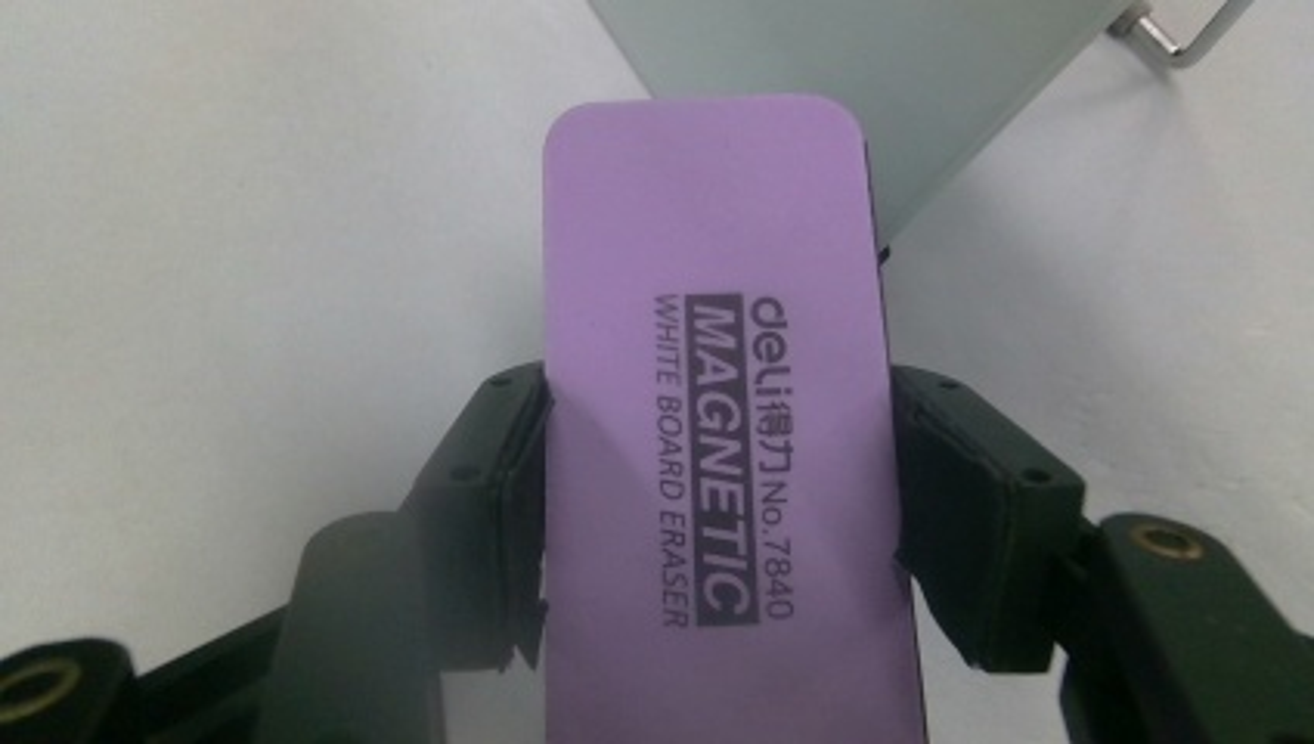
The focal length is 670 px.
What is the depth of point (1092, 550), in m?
0.06
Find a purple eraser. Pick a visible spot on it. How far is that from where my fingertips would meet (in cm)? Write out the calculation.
Where the fingertips would meet: pixel (708, 423), depth ≈ 11.2 cm
Purple eraser: pixel (732, 640), depth ≈ 7.8 cm
Ahead = object depth − fingertip depth = 7.8 − 11.2 = -3.4 cm
Right of the fingertips ≈ 0.0 cm
Down from the fingertips ≈ 2.3 cm
Straight-line distance = √(ahead² + right² + down²) = √((-3.4)² + 0.0² + 2.3²) = 4.1 cm
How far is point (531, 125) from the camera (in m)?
0.18
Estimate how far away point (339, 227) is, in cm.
16.6
